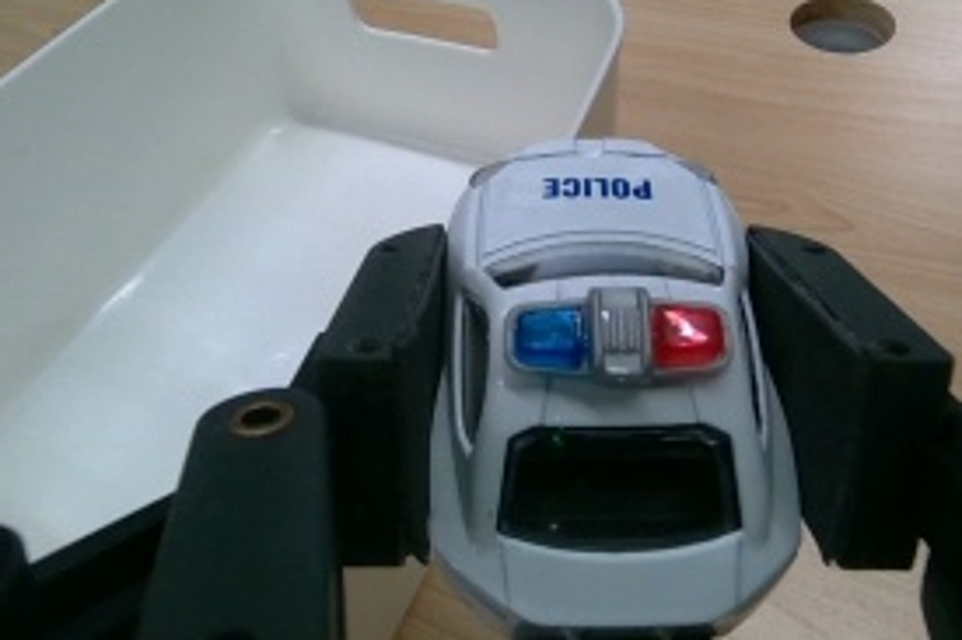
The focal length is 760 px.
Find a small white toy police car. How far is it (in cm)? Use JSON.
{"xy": [617, 498], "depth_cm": 7.7}
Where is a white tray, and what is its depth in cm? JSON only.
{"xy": [75, 274], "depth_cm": 29.9}
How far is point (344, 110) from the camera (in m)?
0.362
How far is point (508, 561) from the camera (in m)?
0.074
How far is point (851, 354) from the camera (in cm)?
7.2
